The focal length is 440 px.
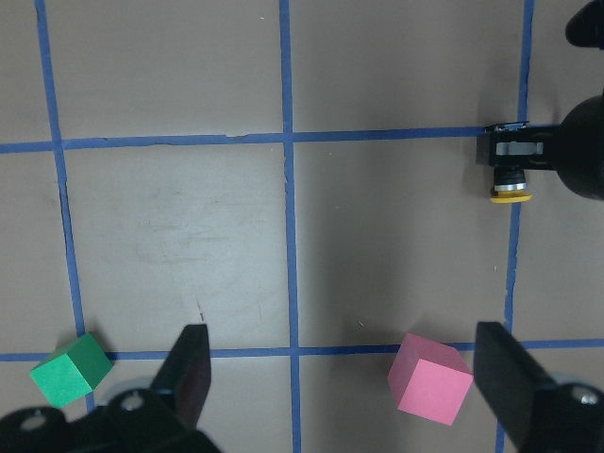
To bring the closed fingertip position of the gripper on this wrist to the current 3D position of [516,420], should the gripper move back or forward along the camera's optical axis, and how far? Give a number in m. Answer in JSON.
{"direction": "back", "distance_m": 0.045}

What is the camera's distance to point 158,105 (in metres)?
0.439

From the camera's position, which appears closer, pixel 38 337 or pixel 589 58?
pixel 589 58

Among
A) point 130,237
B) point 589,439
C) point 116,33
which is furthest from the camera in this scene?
point 130,237

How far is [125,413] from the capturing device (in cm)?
9.4

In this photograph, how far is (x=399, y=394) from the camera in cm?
44.4

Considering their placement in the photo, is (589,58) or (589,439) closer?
(589,439)

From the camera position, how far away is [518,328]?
0.486 m

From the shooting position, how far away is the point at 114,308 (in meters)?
0.481

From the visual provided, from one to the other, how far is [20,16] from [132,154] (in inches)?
6.51

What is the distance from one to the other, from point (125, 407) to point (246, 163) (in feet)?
1.213

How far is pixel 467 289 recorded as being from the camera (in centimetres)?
47.7

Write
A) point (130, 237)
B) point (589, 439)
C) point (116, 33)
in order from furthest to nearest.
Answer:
point (130, 237), point (116, 33), point (589, 439)

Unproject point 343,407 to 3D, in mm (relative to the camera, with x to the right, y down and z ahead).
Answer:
(39, 208, 504)

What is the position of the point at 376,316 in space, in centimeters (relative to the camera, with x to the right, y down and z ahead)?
(7.3, 10.0, 48.3)

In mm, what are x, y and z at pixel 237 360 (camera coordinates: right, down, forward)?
(-81, 152, 493)

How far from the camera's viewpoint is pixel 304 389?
50.0 centimetres

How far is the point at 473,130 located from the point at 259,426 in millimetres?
402

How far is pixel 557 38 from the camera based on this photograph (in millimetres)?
428

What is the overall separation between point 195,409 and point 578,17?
328mm

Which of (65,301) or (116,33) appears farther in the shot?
(65,301)

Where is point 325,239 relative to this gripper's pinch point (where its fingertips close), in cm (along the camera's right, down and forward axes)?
(0.5, -2.4, 30.7)

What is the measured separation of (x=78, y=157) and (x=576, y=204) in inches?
20.33

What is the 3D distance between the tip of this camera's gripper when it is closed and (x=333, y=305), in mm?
325

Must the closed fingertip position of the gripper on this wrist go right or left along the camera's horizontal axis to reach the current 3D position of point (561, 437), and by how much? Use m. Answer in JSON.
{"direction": "right", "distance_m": 0.037}

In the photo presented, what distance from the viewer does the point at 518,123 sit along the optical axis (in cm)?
41.8

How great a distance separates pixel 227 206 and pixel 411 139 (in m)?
0.200
